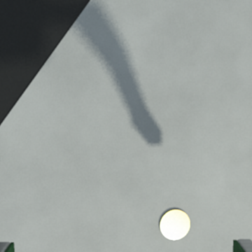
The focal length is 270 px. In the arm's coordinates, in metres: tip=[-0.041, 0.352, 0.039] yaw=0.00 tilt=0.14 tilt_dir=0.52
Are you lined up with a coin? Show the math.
Coin: at (174, 224)
Going straight down, the gripper lands at: (111, 202)
Offset right in the image ≈ 0.045 m
Offset up in the image ≈ -0.019 m
Image right, in the arm's axes = (cos(yaw), sin(yaw)) = (cos(0.00), sin(0.00)) = (1.000, 0.000)
Image up, in the arm's axes = (-sin(yaw), cos(yaw)) = (0.000, 1.000)
Move = offset right × image right + offset up × image up = 0.045 × (1.000, 0.000) + (-0.019) × (0.000, 1.000) = (0.045, -0.019) m
Target = tip + move = (-0.041, 0.352) + (0.045, -0.019) = (0.004, 0.333) m
Distance to move = √(0.045² + (-0.019)²) = 0.049 m
Lined up (within 0.02 m)? 0.049 ≥ 0.02, so no
